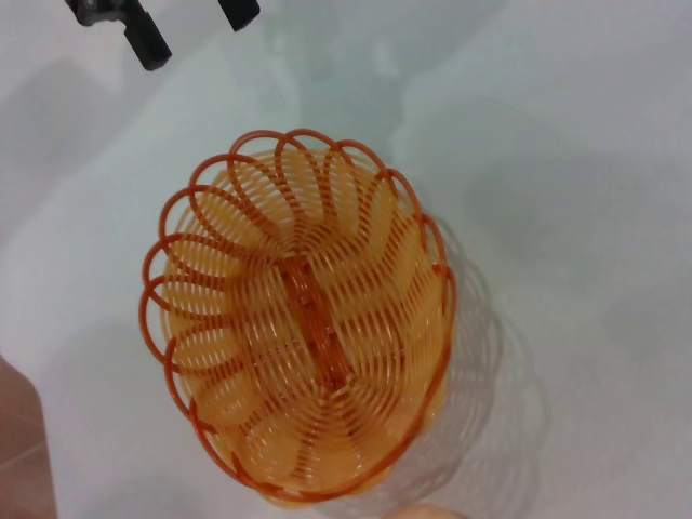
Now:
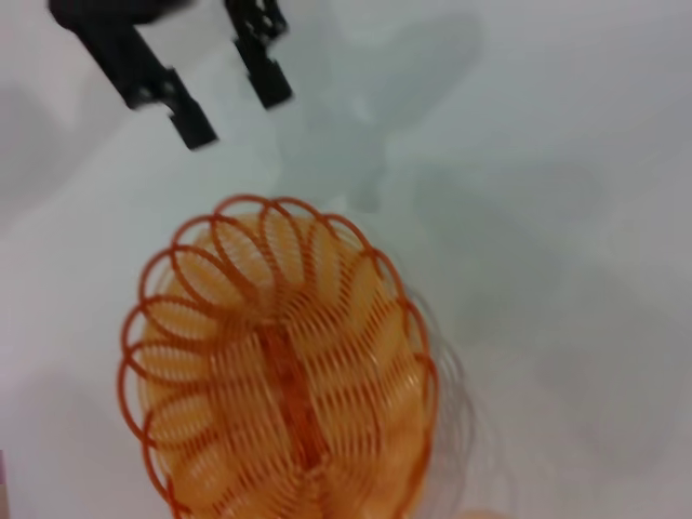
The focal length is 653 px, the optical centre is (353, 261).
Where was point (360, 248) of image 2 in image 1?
[376, 171]
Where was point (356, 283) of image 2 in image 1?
[372, 208]
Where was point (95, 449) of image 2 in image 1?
[132, 391]
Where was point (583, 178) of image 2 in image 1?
[610, 91]
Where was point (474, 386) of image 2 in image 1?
[502, 305]
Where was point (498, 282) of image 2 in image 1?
[524, 202]
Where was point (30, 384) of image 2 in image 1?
[71, 337]
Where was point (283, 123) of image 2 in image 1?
[302, 75]
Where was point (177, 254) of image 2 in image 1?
[196, 194]
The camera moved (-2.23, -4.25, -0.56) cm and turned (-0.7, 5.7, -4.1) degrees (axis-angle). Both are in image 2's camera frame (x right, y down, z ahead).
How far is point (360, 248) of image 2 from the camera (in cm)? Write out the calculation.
Same point in image 1: (376, 171)
Lens distortion: small
Without the rotation = (376, 171) rotated by (0.7, -5.7, 4.1) degrees = (318, 162)
Parallax in y = 162 - 248 = -86 px
Pixels from centre = 162 - 261 = -99 px
Depth = (focal length * move down - pixels from centre * move ahead) / parallax = (653 * (-4.25) - (-99) * (-0.56)) / (-86) = (-2775.25 - 55.44) / (-86) = -2830.69 / (-86) = 32.9 cm
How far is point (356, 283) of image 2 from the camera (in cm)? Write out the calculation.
Same point in image 1: (372, 208)
Lens distortion: small
Without the rotation = (372, 208) rotated by (0.7, -5.7, 4.1) degrees = (311, 199)
Parallax in y = 199 - 283 = -84 px
Pixels from centre = 199 - 261 = -62 px
Depth = (focal length * move down - pixels from centre * move ahead) / parallax = (653 * (-4.25) - (-62) * (-0.56)) / (-84) = (-2775.25 - 34.72) / (-84) = -2809.97 / (-84) = 33.5 cm
